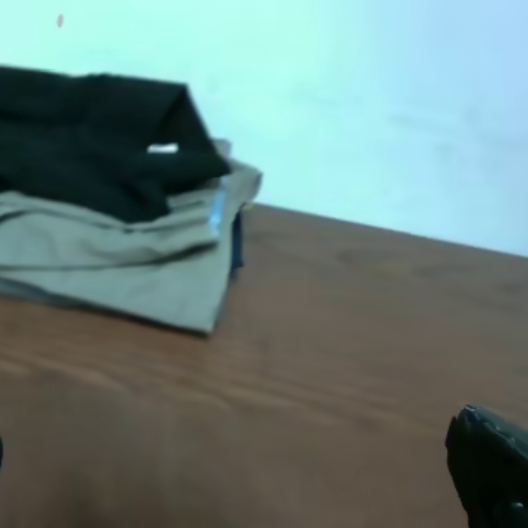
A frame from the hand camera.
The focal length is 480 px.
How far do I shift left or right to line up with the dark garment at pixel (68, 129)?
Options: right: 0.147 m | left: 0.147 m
left: 0.147 m

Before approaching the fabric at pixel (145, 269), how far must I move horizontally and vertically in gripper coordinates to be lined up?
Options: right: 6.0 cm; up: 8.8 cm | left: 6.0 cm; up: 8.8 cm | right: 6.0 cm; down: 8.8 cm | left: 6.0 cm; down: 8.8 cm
left: 6.0 cm; down: 8.8 cm

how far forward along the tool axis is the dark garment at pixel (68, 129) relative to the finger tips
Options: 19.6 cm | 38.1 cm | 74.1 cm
38.1 cm

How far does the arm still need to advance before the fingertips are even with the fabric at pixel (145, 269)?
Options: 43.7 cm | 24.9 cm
24.9 cm

